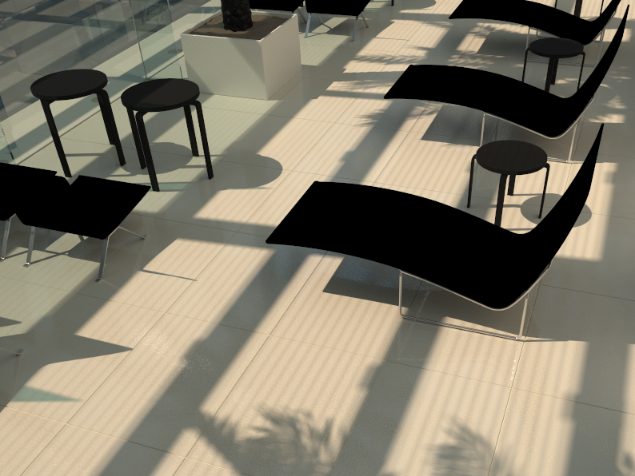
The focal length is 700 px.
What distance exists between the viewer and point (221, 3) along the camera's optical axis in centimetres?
834

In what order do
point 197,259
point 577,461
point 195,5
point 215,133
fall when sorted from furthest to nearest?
point 195,5, point 215,133, point 197,259, point 577,461

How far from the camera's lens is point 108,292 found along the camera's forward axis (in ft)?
17.2

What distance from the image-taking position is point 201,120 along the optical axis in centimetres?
643

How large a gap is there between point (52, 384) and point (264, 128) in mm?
3969

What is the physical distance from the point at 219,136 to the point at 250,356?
3517mm

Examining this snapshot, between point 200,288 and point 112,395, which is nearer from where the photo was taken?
point 112,395

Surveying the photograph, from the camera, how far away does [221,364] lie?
4495 millimetres

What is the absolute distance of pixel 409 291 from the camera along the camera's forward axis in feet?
16.6

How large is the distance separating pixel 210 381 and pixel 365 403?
39.5 inches

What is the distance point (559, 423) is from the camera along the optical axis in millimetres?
3881

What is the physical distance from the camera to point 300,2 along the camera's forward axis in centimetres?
1039

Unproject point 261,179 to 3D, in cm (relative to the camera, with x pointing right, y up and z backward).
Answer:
(-52, 53, -665)

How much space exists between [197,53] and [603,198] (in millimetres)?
4731

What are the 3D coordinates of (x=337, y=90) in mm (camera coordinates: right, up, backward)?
(231, 1668, -8395)

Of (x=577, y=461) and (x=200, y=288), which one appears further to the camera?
(x=200, y=288)

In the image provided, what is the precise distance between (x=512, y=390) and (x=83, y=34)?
19.8 ft

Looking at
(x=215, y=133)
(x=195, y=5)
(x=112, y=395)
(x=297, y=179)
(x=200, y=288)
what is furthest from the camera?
(x=195, y=5)

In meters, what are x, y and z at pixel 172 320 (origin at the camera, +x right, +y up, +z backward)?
(-1.02, -0.58, -4.92)

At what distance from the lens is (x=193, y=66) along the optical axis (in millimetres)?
8404

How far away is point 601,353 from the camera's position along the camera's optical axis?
437 centimetres

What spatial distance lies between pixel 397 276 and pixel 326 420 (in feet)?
5.02

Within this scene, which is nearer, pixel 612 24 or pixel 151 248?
pixel 151 248
